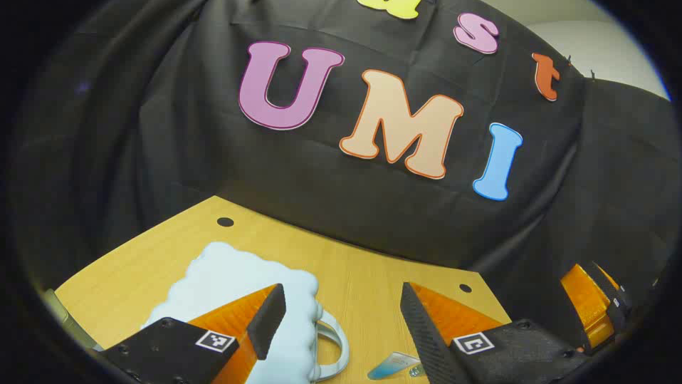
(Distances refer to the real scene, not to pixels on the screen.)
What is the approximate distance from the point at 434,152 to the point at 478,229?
34.1cm

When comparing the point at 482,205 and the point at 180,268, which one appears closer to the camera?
the point at 180,268

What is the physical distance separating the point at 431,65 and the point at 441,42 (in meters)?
0.112

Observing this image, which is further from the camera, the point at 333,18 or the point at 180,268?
the point at 333,18

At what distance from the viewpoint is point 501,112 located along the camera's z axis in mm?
558

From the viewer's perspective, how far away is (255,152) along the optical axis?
662 millimetres

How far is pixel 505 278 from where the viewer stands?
70.0cm

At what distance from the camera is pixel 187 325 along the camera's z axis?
0.067 metres

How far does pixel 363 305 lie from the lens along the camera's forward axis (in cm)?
46.6

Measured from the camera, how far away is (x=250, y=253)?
0.994 feet

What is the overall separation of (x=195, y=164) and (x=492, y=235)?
1.104 metres

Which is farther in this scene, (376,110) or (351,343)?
(376,110)

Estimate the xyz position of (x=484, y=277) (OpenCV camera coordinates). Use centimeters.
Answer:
(56.5, 38.6, 71.4)

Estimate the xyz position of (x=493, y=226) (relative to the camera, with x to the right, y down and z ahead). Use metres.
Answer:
(0.532, 0.136, 0.660)

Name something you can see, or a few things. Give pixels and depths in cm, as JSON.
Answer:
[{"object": "yellow wooden table", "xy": [362, 286], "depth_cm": 53.9}]

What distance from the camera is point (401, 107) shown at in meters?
0.581

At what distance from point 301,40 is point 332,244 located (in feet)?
2.370

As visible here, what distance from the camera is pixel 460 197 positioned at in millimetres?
645
